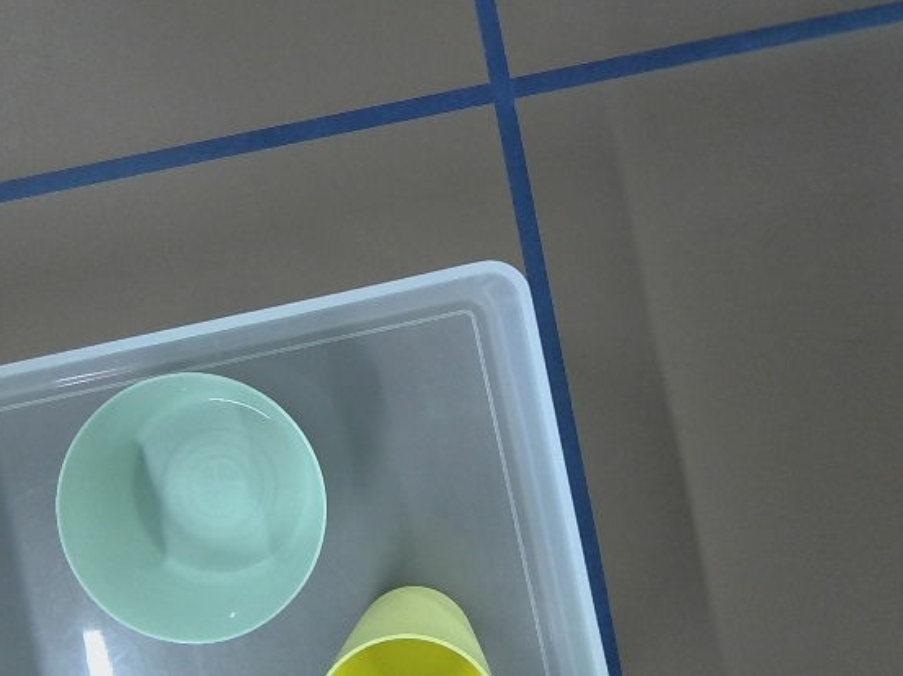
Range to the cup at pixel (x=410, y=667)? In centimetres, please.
36.1

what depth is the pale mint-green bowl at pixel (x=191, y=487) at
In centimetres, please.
37.3

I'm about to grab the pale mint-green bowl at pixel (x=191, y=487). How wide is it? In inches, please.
4.7

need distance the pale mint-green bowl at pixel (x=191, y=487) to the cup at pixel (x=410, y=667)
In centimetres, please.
13.6

